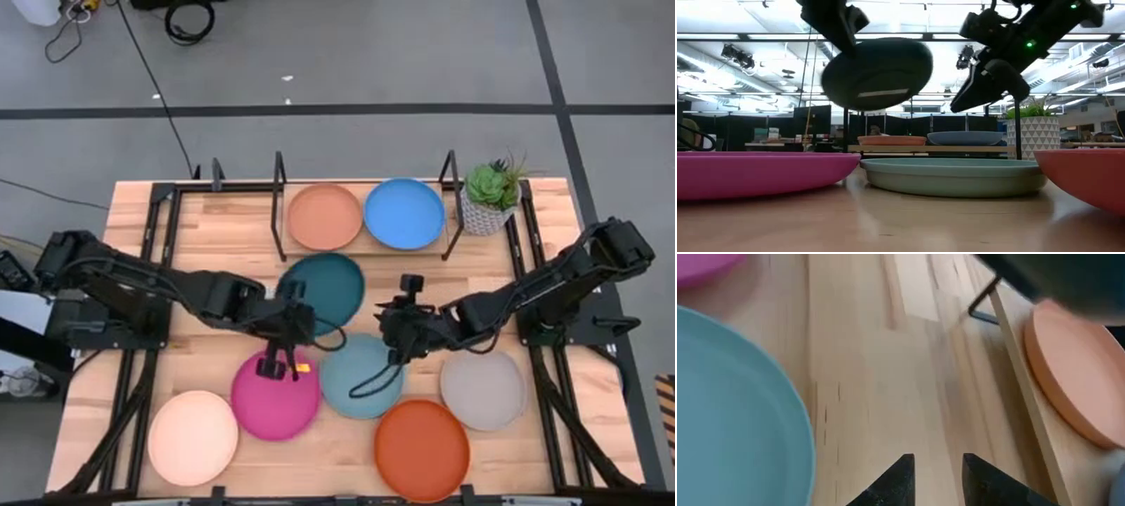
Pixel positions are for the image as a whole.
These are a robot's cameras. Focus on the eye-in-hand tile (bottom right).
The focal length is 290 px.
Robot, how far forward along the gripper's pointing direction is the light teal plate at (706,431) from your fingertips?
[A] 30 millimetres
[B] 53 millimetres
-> B
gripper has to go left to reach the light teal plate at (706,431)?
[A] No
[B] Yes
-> B
